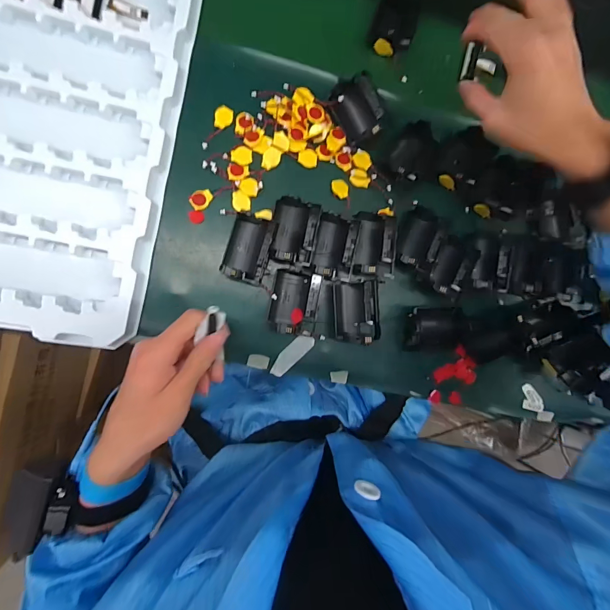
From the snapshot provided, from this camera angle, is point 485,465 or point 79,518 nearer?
point 79,518

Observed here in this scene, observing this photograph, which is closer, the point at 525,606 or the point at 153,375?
the point at 525,606

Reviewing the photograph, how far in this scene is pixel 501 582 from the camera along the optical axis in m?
0.231

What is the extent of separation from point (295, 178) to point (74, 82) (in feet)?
0.818

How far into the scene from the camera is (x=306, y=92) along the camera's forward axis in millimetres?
408

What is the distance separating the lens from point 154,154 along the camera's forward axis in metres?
0.375

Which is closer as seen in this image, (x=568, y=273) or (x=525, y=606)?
(x=525, y=606)

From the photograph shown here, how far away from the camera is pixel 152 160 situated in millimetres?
375

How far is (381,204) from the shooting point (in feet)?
1.405

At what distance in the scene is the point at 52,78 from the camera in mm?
358

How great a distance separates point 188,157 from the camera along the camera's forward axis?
0.395m

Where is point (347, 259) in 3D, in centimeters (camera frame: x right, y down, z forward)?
(4.9, -5.4, 40.7)

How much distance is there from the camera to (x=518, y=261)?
1.477 feet

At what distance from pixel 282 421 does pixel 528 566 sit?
0.973 feet

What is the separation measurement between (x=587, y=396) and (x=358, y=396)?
30.2 centimetres

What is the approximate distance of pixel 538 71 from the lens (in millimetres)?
263

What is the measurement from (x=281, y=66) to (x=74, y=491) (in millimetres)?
476

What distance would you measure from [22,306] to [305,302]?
0.287 m

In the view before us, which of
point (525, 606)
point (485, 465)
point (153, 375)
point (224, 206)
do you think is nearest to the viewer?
point (525, 606)

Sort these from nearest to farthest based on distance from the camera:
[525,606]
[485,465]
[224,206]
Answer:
[525,606]
[485,465]
[224,206]

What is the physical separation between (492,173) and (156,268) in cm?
41.9

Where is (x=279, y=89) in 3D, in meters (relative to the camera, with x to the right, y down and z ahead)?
(-0.030, -0.257, 0.408)

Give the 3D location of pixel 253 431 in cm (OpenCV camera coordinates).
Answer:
(-6.7, 16.4, 48.1)
